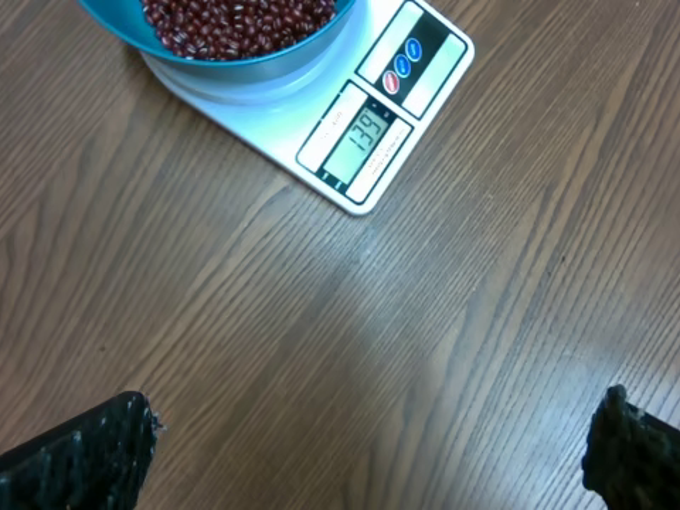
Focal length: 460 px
What tool-frame translation puts the tip on the bowl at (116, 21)? In cm, please.
Answer: Travel 13.5 cm to the left, 7.7 cm up and 19.4 cm forward.
how far ahead along the gripper direction is the scale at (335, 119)
In cm, please.
Answer: Estimated 24.8 cm.
is the gripper right of the scale
Answer: yes
To aim straight at the scale, how far up or down in the gripper frame should the gripper travel? In cm, please.
Answer: It's 1.8 cm up.
